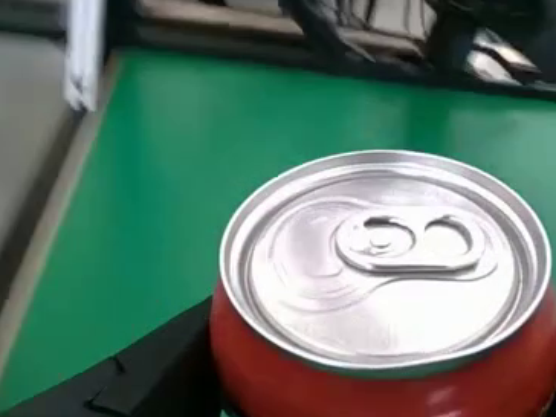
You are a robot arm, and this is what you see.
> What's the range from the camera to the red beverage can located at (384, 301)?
~7.6cm
